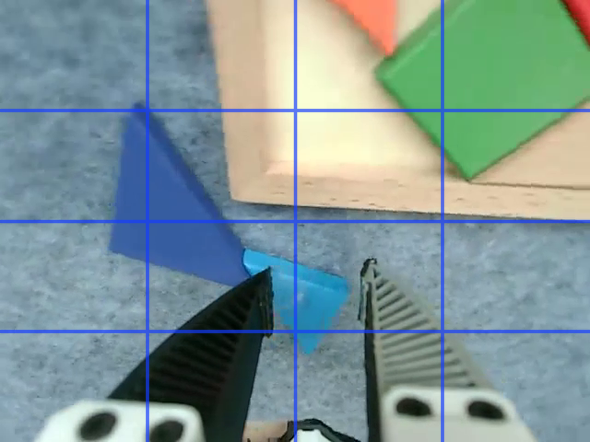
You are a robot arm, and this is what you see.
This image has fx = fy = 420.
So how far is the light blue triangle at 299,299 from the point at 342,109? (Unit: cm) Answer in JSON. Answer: {"estimate_cm": 6.1}
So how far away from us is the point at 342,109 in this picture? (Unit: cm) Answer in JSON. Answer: {"estimate_cm": 10.1}
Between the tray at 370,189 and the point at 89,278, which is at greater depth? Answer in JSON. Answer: {"estimate": "point at 89,278"}
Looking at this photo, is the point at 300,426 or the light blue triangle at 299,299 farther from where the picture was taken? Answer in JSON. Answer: {"estimate": "point at 300,426"}
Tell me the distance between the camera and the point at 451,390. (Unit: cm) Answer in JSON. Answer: {"estimate_cm": 7.8}
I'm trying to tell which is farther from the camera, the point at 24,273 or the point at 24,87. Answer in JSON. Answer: {"estimate": "point at 24,273"}
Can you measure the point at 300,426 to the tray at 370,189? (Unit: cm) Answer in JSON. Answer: {"estimate_cm": 13.4}
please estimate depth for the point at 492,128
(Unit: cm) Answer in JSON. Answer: {"estimate_cm": 9.6}
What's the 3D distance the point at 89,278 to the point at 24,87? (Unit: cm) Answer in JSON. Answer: {"estimate_cm": 6.6}
